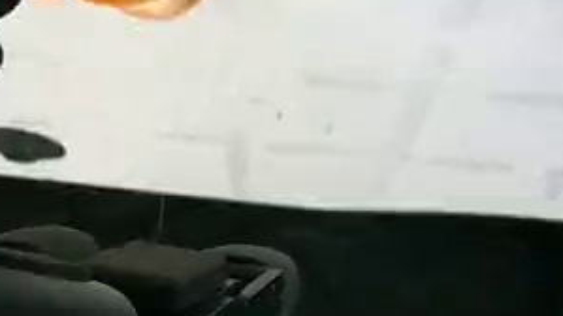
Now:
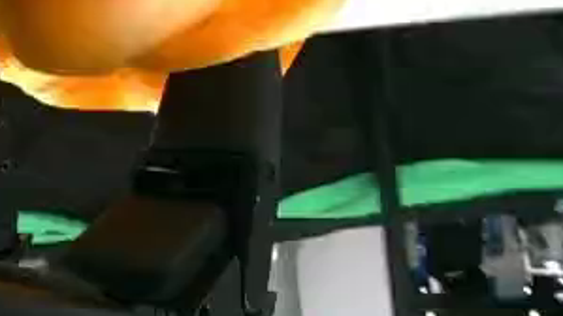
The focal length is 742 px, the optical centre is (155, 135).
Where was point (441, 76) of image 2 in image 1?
out of view
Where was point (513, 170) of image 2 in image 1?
out of view
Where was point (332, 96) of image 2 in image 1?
[515, 299]
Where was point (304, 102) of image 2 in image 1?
[483, 298]
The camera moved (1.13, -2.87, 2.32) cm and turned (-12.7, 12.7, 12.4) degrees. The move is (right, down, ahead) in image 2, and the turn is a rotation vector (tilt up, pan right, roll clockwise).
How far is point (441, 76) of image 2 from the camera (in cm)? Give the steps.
In image 1: out of view, so can't triangulate
Estimated depth ~ 80.4 cm
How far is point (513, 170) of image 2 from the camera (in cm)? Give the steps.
In image 1: out of view, so can't triangulate
Estimated depth ~ 82.7 cm
